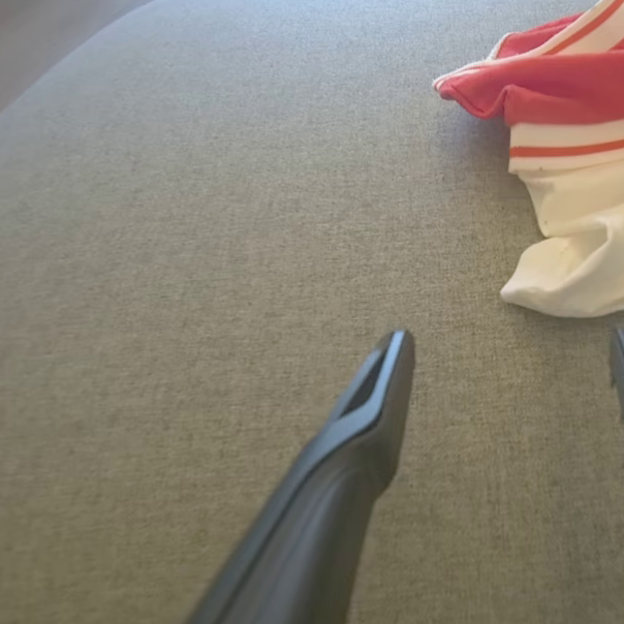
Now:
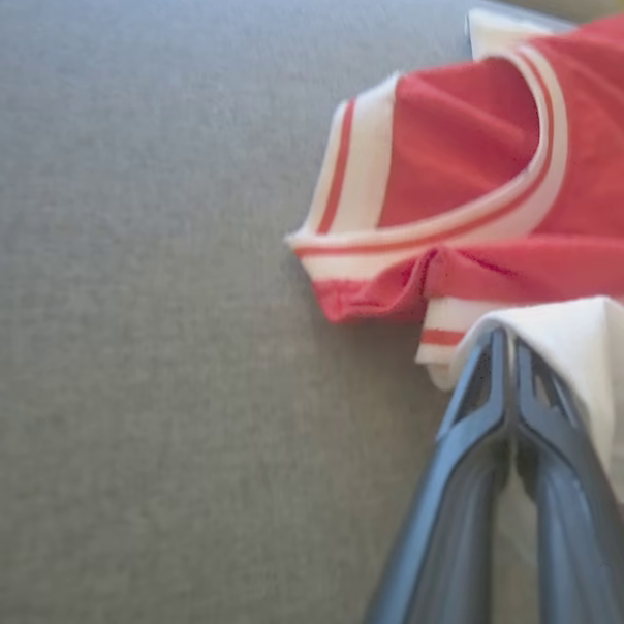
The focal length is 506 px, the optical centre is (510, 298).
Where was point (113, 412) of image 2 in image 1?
[500, 235]
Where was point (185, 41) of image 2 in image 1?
[492, 34]
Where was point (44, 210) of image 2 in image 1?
[441, 135]
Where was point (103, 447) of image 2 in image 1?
[499, 252]
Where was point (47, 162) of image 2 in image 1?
[435, 111]
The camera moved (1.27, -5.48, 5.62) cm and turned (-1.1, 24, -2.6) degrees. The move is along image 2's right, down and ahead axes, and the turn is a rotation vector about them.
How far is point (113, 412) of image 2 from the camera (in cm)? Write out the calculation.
Same point in image 1: (500, 235)
Lens distortion: too large to triangulate
Depth by eye ≈ 11.1 cm
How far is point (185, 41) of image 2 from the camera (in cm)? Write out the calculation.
Same point in image 1: (492, 34)
Lens distortion: too large to triangulate
Depth by eye ≈ 19.6 cm
